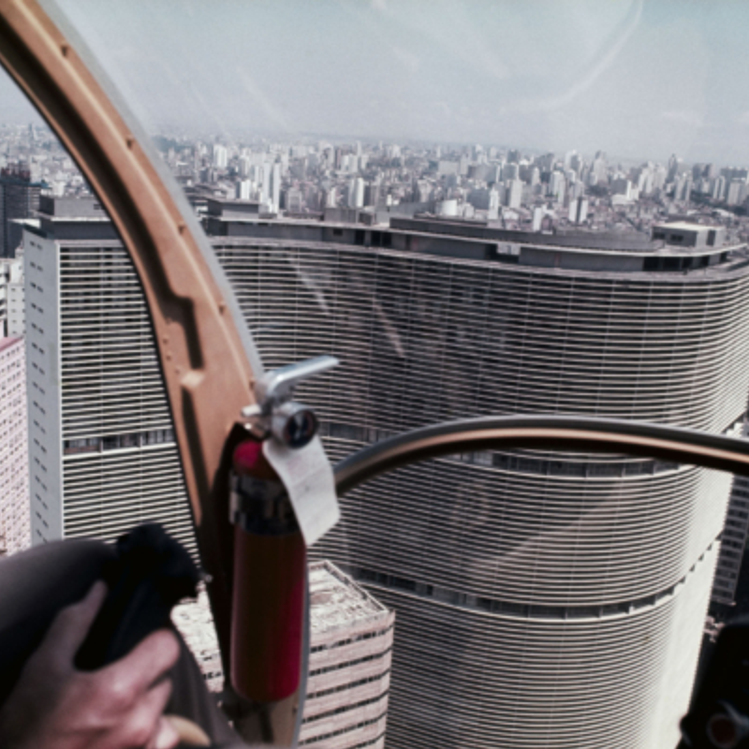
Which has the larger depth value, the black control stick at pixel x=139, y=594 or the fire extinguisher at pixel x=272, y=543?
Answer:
the fire extinguisher
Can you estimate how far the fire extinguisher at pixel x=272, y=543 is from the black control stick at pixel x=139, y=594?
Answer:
411mm
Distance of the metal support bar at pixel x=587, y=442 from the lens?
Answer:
1217mm
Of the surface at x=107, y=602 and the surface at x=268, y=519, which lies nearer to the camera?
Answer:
the surface at x=107, y=602
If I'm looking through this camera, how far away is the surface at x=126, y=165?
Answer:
1157mm
